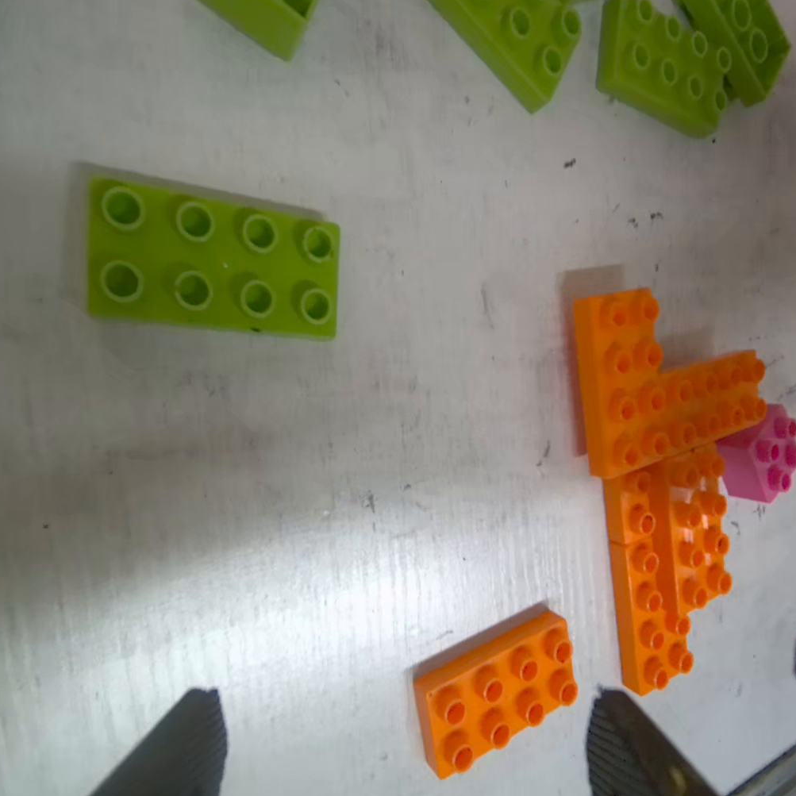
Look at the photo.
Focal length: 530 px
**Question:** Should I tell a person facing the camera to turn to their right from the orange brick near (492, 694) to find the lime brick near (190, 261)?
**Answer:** yes

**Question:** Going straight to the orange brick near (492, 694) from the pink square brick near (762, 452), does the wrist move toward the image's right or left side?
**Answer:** left

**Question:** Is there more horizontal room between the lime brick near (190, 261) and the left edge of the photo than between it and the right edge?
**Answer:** no

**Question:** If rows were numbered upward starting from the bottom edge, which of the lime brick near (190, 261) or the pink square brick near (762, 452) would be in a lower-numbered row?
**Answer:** the pink square brick

